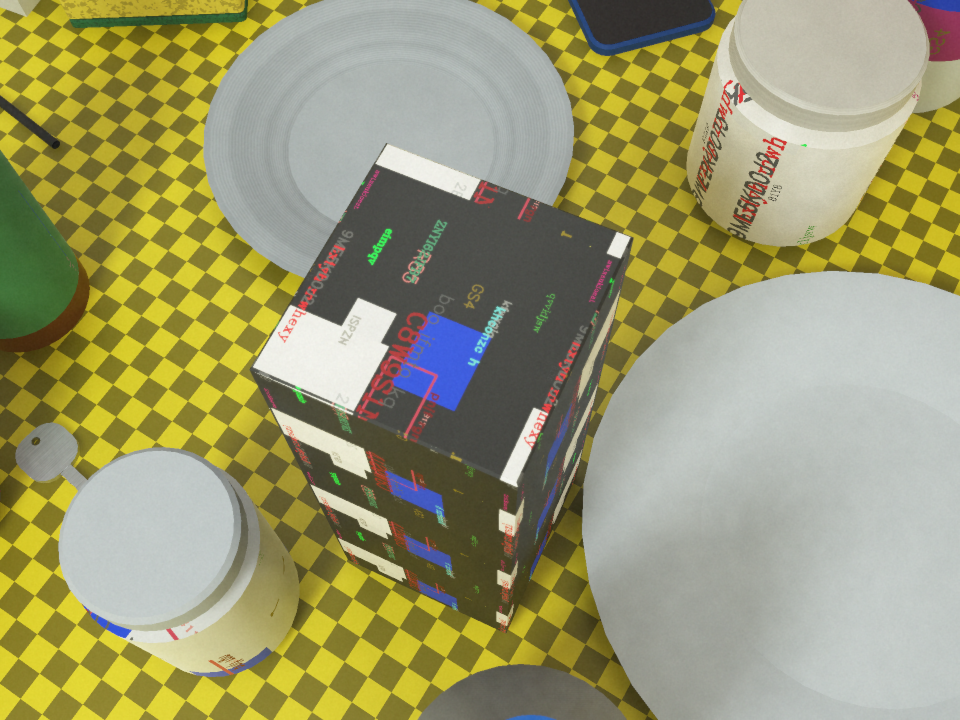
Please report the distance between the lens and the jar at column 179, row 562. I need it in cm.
The depth of the jar at column 179, row 562 is 33.8 cm.

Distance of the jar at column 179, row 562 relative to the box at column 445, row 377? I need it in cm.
A straight line from the box at column 445, row 377 to the jar at column 179, row 562 would be 13.2 cm long.

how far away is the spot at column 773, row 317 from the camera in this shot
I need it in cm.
From where the picture was taken, the spot at column 773, row 317 is about 47.8 cm away.

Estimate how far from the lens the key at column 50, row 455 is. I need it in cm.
The key at column 50, row 455 has a depth from the camera of 46.5 cm.

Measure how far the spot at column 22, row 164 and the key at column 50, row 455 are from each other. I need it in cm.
The 3D distance between the spot at column 22, row 164 and the key at column 50, row 455 comes to 16.4 cm.

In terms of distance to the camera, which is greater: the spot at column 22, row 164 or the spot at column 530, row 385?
Measured from the camera, the farther of the spot at column 22, row 164 and the spot at column 530, row 385 is the spot at column 22, row 164.

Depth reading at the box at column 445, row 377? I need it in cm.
Seen from the camera, the box at column 445, row 377 lies at a depth of 26.1 cm.

